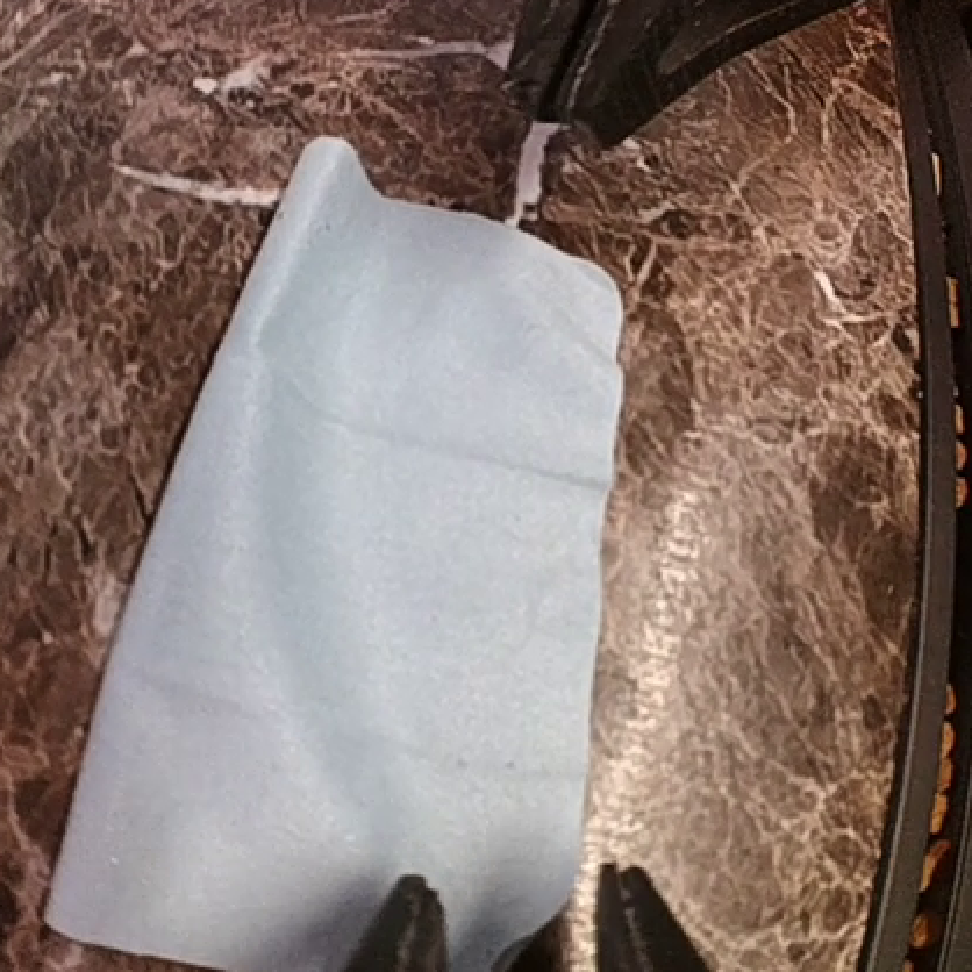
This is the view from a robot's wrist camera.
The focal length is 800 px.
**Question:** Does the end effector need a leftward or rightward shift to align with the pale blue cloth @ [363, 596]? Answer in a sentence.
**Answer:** Relative to the gripper, the pale blue cloth @ [363, 596] is on the left.

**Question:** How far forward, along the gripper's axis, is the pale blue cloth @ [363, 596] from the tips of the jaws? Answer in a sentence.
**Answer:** In the gripper's forward direction, the gap from the tips to the pale blue cloth @ [363, 596] measures 3.9 cm.

